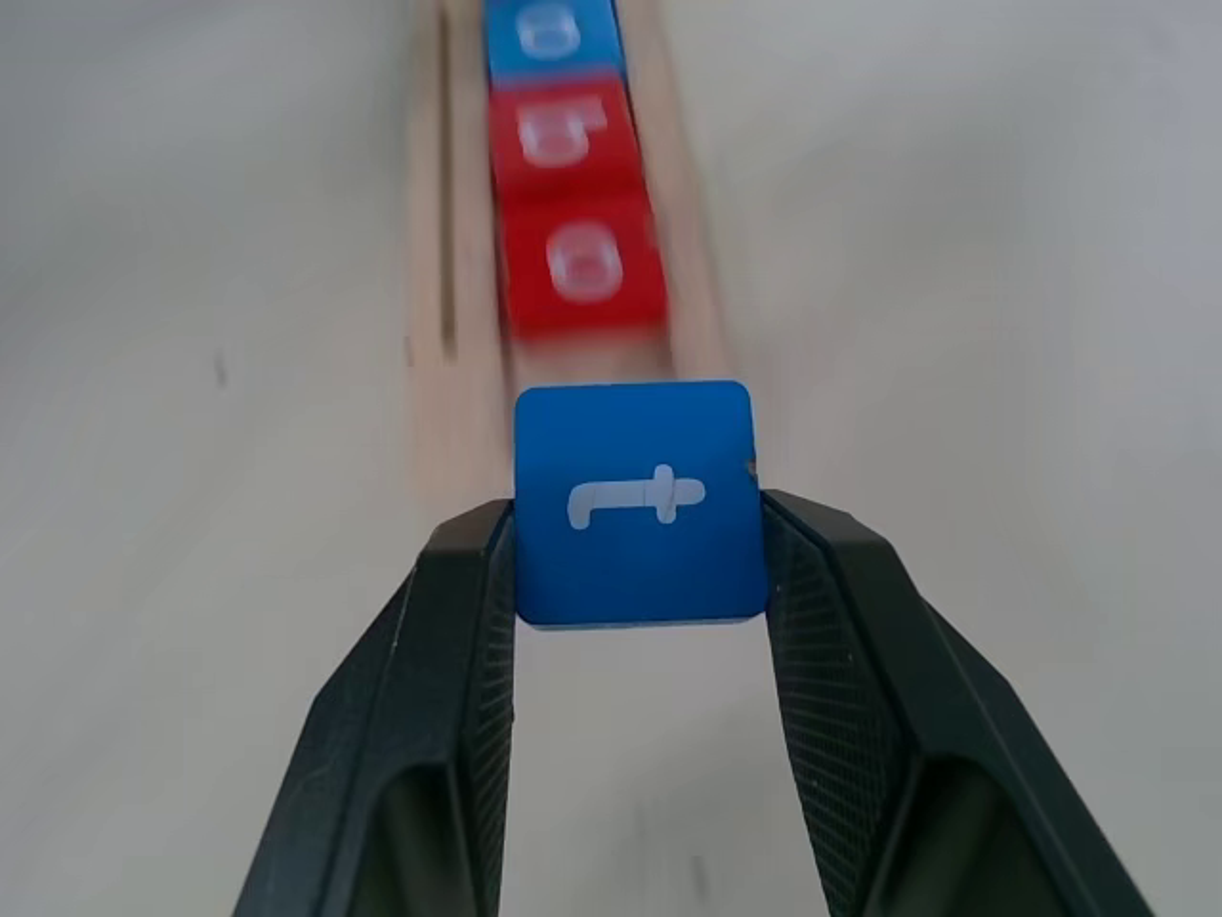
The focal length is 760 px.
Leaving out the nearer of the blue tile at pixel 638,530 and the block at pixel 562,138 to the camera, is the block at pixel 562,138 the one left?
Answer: yes
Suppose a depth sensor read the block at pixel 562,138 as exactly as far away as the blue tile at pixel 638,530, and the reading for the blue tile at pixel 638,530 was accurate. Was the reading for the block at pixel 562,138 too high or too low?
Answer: too low
